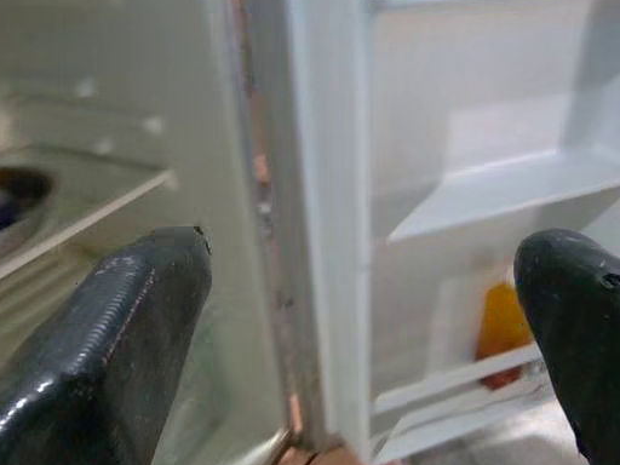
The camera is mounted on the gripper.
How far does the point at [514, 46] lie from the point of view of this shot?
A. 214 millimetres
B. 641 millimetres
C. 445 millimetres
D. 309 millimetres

C.

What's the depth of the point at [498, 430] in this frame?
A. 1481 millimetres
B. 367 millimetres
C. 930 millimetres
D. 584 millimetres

C.

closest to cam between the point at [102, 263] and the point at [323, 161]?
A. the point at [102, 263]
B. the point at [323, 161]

A.

